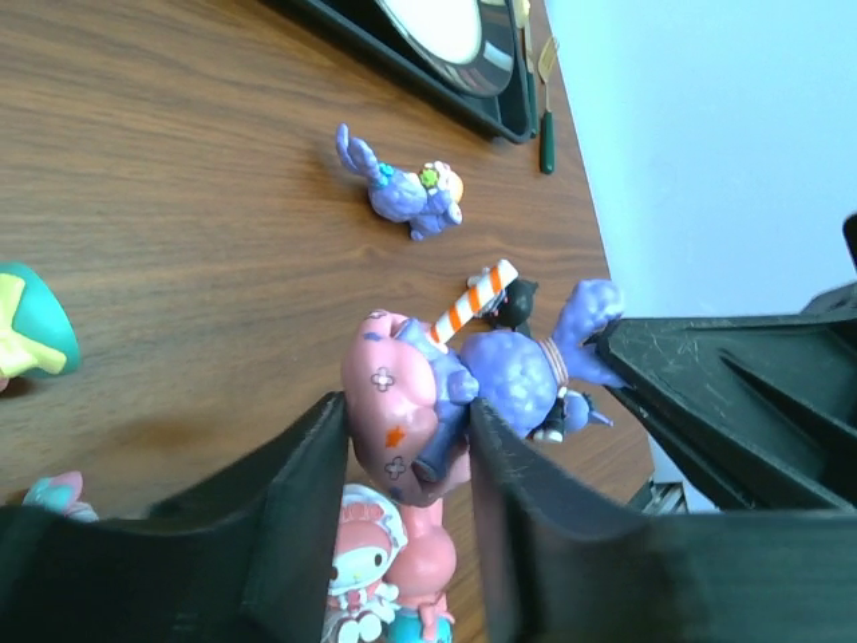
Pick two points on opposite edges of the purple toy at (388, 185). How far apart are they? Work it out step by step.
True span: about 7.5 cm
Opposite edges: (348, 169), (461, 214)
Span in the image = sqrt((461 - 348)^2 + (214 - 169)^2) = 122 px
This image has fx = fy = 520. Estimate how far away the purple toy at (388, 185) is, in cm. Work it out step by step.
Distance from the camera = focal length * true span / span in the image = 520 * 7.5 / 122 = 32.0 cm
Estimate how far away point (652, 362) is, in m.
0.150
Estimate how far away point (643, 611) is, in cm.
3.6
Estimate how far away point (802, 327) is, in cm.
15.8
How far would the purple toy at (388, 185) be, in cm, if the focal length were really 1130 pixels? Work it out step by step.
Distance from the camera = focal length * true span / span in the image = 1130 * 7.5 / 122 = 69.5 cm
